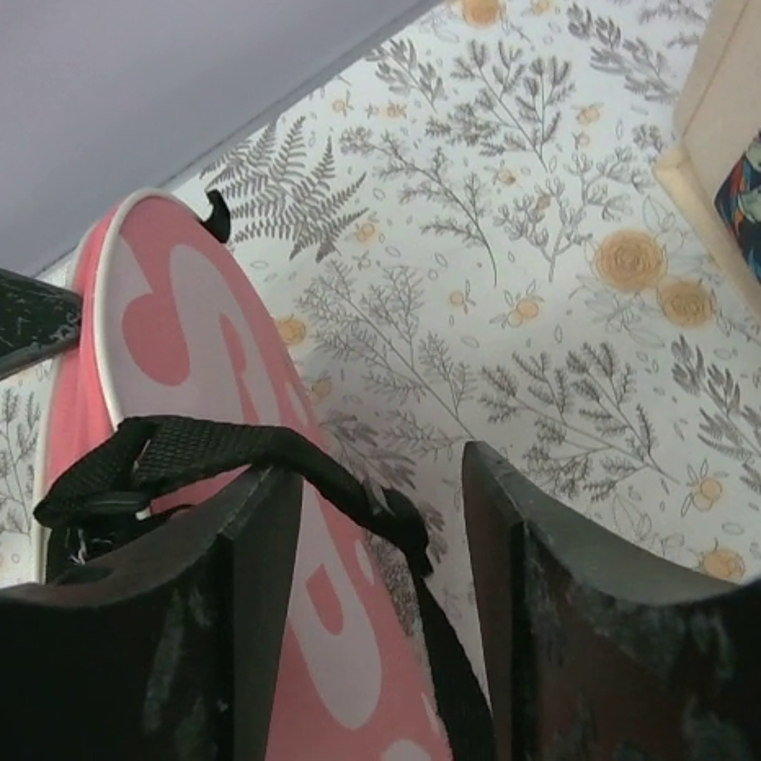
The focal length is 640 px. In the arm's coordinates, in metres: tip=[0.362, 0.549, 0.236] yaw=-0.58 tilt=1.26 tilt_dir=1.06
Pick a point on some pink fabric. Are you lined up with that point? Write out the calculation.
Pink fabric: pixel (185, 340)
Going straight down, the gripper lands at: (466, 558)
Offset right in the image ≈ -0.063 m
Offset up in the image ≈ 0.045 m
Image right, in the arm's axes = (cos(yaw), sin(yaw)) = (cos(-0.58), sin(-0.58)) = (0.836, -0.548)
Image up, in the arm's axes = (-sin(yaw), cos(yaw)) = (0.548, 0.836)
Move = offset right × image right + offset up × image up = -0.063 × (0.836, -0.548) + 0.045 × (0.548, 0.836) = (-0.028, 0.072) m
Goal = tip + move = (0.362, 0.549) + (-0.028, 0.072) = (0.334, 0.621) m
Distance to move = √((-0.028)² + 0.072²) = 0.077 m
Lined up (within 0.02 m)? 0.077 ≥ 0.02, so no
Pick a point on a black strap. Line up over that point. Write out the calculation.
Black strap: pixel (159, 454)
Going straight down, the gripper lands at: (466, 558)
Offset right in the image ≈ -0.042 m
Offset up in the image ≈ -0.003 m
Image right, in the arm's axes = (cos(yaw), sin(yaw)) = (cos(-0.58), sin(-0.58)) = (0.836, -0.548)
Image up, in the arm's axes = (-sin(yaw), cos(yaw)) = (0.548, 0.836)
Move = offset right × image right + offset up × image up = -0.042 × (0.836, -0.548) + (-0.003) × (0.548, 0.836) = (-0.037, 0.021) m
Goal = tip + move = (0.362, 0.549) + (-0.037, 0.021) = (0.325, 0.570) m
Distance to move = √((-0.037)² + 0.021²) = 0.043 m
Already lined up (within 0.02 m)? 0.043 ≥ 0.02, so no
